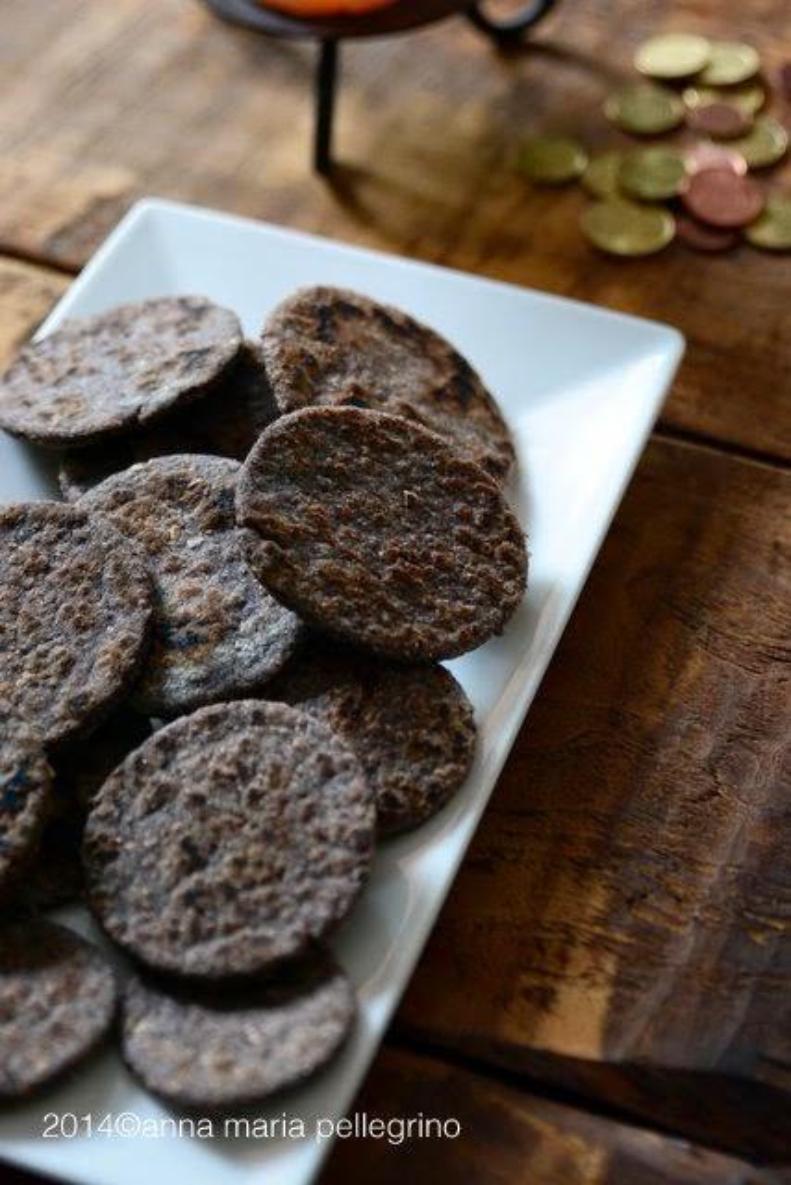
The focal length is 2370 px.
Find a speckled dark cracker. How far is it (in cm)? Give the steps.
Pixel: (228, 839)
Opposite edges: (102, 924), (354, 761)
Span in the image = sqrt((354 - 102)^2 + (924 - 761)^2) = 300 px
Actual span: about 5.6 cm
Distance from the camera = focal length * actual span / span in the image = 2370 * 5.6 / 300 = 44.2 cm
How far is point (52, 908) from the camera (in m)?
0.449
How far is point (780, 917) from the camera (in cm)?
47.3
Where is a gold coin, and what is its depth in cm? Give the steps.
Pixel: (628, 226)
Opposite edges: (580, 223), (675, 232)
Span in the image = sqrt((675 - 580)^2 + (232 - 223)^2) = 95 px
Actual span: about 2.4 cm
Distance from the camera = focal length * actual span / span in the image = 2370 * 2.4 / 95 = 59.9 cm
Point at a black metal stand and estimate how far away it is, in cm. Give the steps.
Pixel: (325, 106)
Opposite edges: (321, 173), (328, 41)
Span in the image = sqrt((328 - 321)^2 + (173 - 41)^2) = 132 px
Actual span: about 3.4 cm
Distance from the camera = focal length * actual span / span in the image = 2370 * 3.4 / 132 = 61.0 cm
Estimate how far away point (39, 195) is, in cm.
61.0
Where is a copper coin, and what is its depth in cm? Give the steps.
Pixel: (723, 199)
Opposite edges: (686, 191), (762, 206)
Span in the image = sqrt((762 - 686)^2 + (206 - 191)^2) = 77 px
Actual span: about 2.0 cm
Distance from the camera = focal length * actual span / span in the image = 2370 * 2.0 / 77 = 61.6 cm
